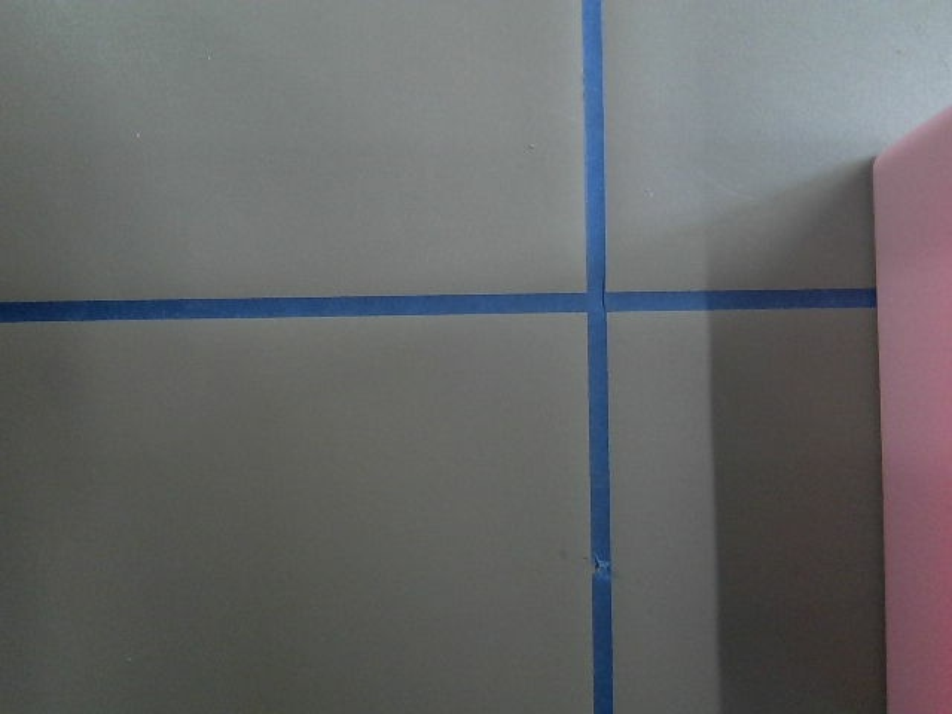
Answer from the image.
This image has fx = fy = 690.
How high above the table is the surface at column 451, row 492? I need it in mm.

Its height is 0 mm.

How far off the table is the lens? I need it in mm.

It's 353 mm up.

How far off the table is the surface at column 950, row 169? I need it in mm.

It's 66 mm up.

